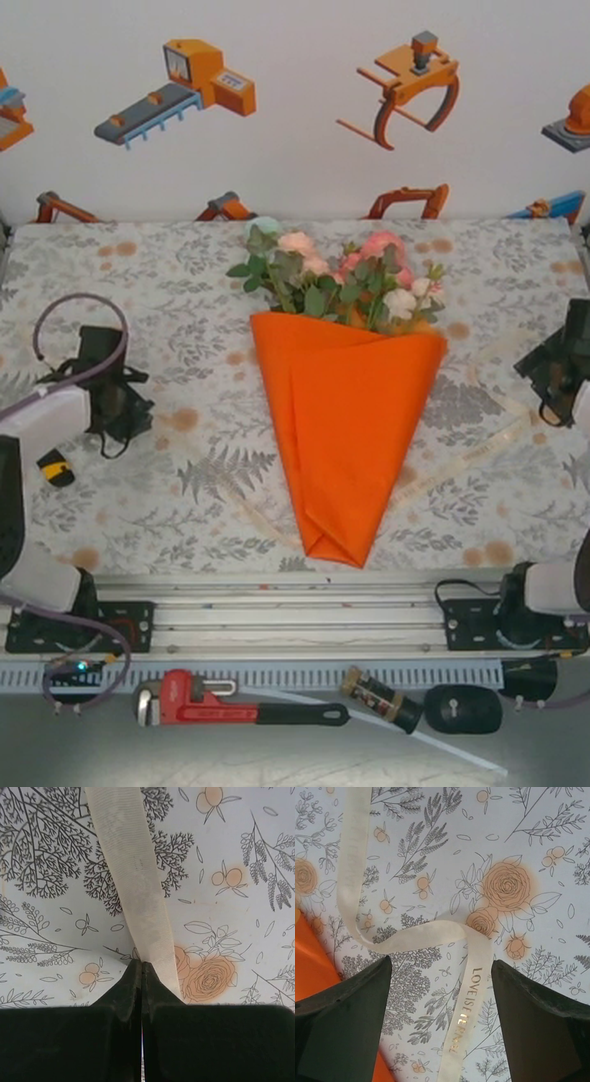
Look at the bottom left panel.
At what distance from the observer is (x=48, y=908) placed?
120mm

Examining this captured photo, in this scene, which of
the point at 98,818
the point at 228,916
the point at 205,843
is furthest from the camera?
the point at 228,916

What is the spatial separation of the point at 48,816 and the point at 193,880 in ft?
0.263

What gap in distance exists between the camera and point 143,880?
128 millimetres

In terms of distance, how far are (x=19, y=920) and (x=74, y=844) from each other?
47 millimetres

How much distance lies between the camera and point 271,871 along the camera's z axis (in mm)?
152

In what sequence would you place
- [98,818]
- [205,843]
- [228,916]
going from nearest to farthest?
[98,818]
[205,843]
[228,916]

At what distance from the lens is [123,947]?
14.4 cm

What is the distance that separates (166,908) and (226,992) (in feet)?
0.318

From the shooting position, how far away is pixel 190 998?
0.604 feet

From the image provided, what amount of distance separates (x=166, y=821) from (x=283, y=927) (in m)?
0.120

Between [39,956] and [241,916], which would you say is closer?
[39,956]

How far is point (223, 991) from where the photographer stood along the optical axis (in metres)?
0.193

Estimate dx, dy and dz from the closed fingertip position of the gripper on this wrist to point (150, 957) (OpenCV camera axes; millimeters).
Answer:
(6, -5, 4)

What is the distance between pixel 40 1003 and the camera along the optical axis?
14.5cm

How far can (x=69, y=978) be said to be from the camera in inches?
5.62

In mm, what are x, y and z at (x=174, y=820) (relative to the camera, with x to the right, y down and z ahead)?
(13, -56, 119)

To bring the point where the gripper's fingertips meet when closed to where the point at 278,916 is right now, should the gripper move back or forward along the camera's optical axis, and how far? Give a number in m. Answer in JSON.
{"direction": "forward", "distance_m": 0.023}

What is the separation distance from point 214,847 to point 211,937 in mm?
58

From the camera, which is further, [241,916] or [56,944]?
[241,916]

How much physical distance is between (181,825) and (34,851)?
0.236 feet

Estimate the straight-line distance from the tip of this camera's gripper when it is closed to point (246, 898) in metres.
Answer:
0.080

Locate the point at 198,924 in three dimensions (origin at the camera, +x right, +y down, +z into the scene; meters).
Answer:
(0.032, -0.006, 0.154)

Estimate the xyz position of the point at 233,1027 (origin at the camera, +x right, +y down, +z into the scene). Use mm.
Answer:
(11, 12, 32)

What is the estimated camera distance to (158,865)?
5.00 inches

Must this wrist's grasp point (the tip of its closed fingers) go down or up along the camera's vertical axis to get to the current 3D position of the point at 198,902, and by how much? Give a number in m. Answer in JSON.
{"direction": "up", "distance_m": 0.038}
